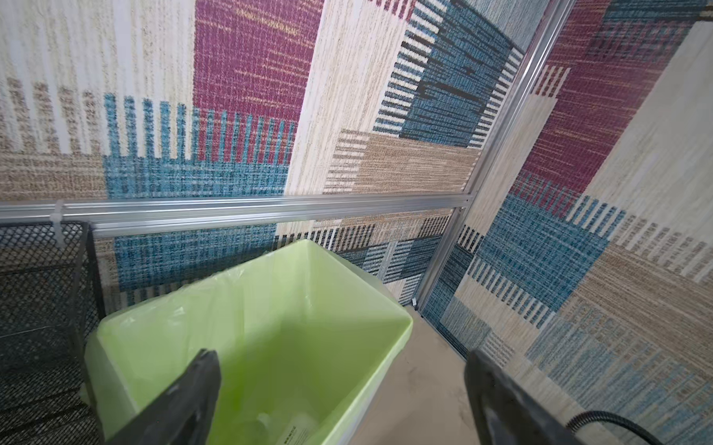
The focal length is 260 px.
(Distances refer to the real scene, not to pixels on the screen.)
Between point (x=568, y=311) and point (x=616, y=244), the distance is 6.7in.
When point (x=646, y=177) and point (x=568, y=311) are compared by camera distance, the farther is point (x=568, y=311).
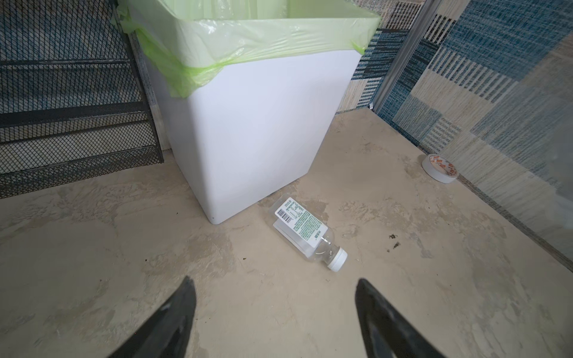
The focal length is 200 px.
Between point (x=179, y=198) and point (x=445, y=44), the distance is 32.8in.
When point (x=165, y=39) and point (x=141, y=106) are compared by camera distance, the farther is point (x=141, y=106).
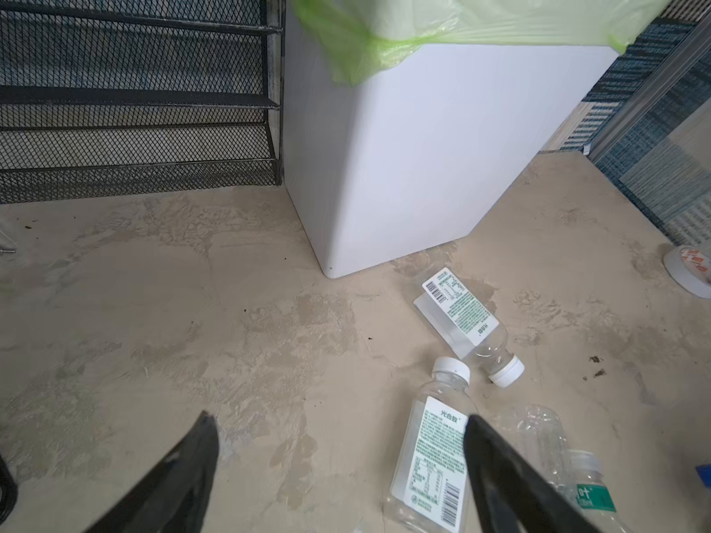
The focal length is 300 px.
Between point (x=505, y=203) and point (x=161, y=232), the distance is 23.1in.
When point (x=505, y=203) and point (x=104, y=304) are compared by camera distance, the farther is point (x=505, y=203).
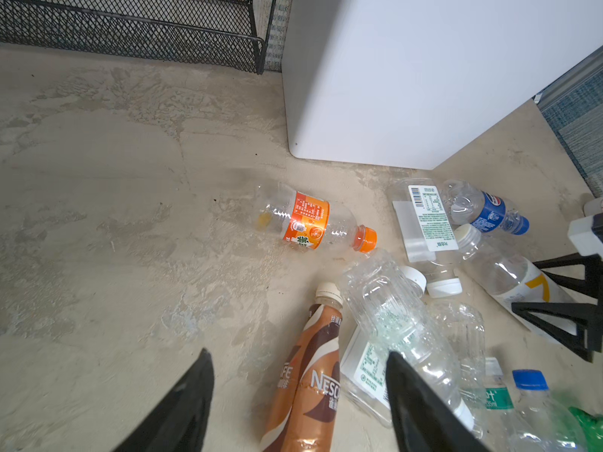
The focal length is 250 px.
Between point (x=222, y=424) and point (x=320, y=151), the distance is 12.3in.
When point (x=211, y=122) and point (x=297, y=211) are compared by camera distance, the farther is point (x=211, y=122).
